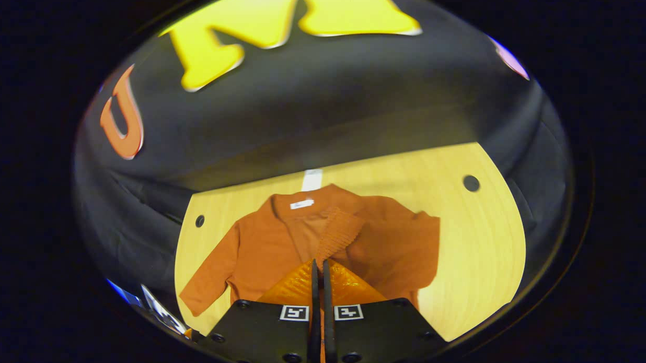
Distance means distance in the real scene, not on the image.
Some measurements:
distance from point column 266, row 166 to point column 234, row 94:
25.1 centimetres
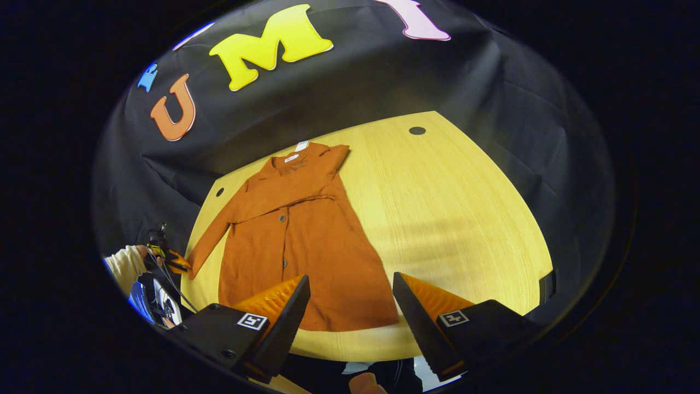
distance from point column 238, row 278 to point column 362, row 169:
45.2 centimetres
